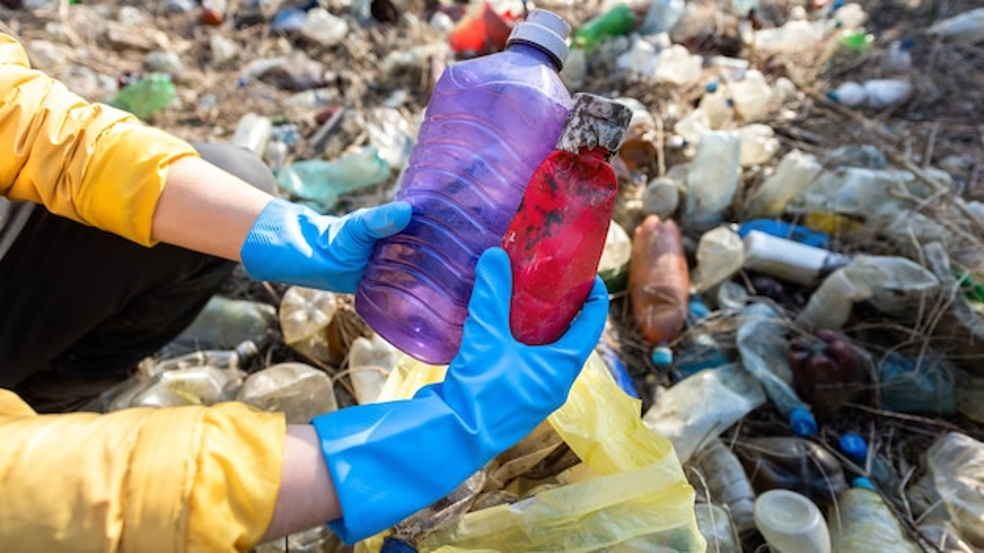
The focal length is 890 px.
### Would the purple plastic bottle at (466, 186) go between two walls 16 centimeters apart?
yes

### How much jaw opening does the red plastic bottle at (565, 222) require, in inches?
It measures about 2.3 inches.

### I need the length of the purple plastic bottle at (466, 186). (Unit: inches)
About 10.4 inches.

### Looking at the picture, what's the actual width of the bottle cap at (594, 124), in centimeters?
I'd say 5.0 centimeters.

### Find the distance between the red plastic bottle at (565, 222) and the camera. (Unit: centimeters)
Somewhere near 57.3 centimeters.

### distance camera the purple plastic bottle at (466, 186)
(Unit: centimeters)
Estimated at 64.6 centimeters.

